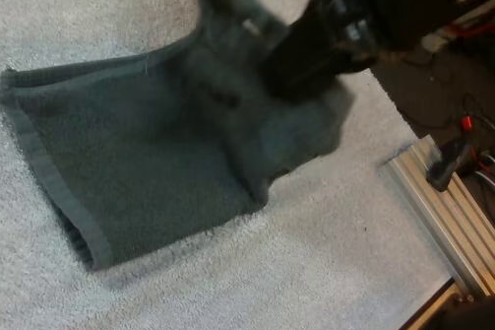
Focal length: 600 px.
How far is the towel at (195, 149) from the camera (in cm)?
47.7
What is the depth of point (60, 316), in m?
0.353
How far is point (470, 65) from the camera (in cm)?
115.3
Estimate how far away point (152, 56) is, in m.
0.470
